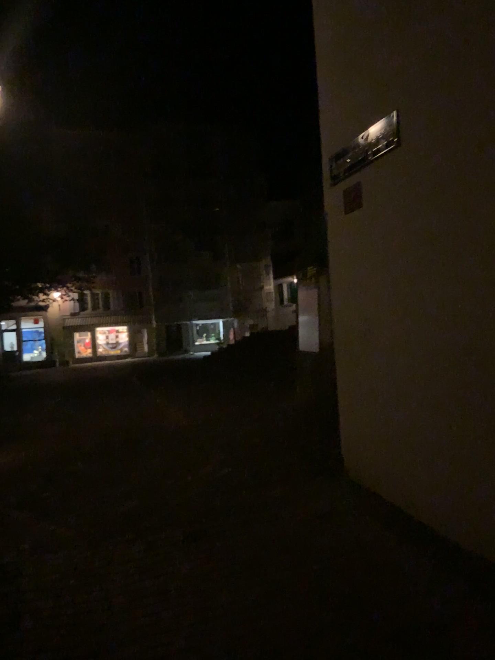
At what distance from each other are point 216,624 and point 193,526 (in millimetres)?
1192

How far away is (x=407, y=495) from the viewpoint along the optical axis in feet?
11.1

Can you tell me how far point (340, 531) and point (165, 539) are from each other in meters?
1.16

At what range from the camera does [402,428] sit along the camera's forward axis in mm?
3375

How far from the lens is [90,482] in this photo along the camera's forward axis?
497cm

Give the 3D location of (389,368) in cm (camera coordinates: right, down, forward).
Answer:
(90, 29, 348)

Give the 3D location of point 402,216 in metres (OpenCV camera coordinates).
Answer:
(0.91, -0.62, 3.22)

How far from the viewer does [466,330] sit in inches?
109

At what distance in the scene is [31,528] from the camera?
3988mm

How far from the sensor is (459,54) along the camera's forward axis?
2658mm

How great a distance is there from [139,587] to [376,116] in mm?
3103

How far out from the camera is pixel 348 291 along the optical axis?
3.89m

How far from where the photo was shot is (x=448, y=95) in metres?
2.75

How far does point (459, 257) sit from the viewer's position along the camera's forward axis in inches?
110

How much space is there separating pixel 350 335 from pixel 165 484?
2161mm

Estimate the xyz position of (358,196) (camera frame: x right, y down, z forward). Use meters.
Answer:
(0.75, -0.85, 3.70)

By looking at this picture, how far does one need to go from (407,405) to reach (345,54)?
2.37m
